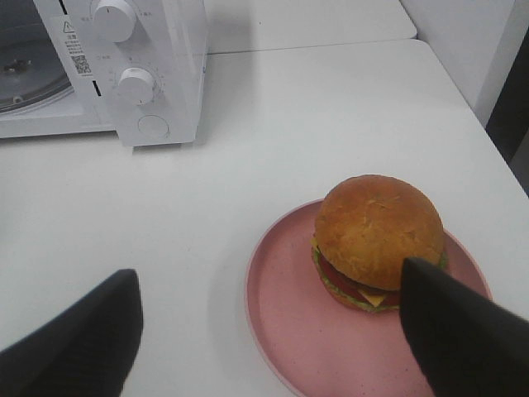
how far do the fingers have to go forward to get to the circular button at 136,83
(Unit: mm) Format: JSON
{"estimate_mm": 354}
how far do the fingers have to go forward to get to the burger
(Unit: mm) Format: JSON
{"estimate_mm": 185}
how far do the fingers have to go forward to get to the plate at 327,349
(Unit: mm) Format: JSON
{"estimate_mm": 176}
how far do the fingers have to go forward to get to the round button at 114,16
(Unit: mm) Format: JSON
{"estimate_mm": 325}
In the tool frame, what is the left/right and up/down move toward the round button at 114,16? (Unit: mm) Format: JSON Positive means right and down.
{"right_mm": -137, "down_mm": -85}
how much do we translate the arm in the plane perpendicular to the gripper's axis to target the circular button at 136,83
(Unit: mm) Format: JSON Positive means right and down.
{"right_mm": -132, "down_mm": -21}
